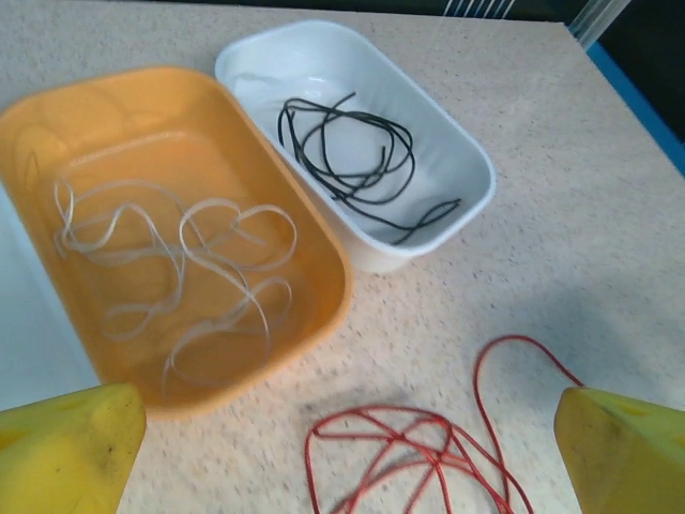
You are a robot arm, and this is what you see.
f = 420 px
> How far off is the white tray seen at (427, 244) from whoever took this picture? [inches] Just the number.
12.0
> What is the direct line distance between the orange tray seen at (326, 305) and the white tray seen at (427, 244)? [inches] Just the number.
3.4
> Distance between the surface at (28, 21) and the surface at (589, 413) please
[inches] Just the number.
20.6
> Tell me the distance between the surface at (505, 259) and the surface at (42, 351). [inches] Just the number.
15.1
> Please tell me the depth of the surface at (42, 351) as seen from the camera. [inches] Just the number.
10.3
